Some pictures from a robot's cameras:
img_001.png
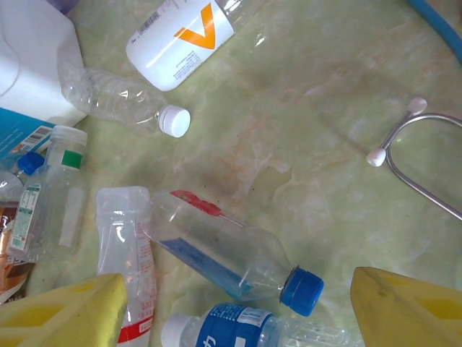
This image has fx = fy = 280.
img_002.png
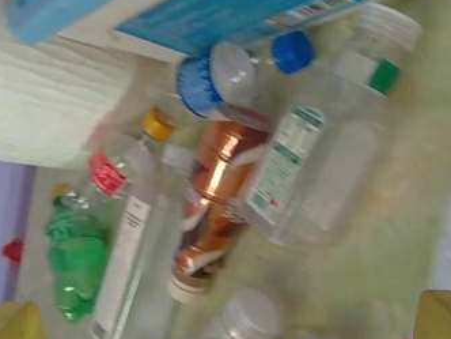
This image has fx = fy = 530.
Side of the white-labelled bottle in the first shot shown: left.
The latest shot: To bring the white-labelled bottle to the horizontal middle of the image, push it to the left.
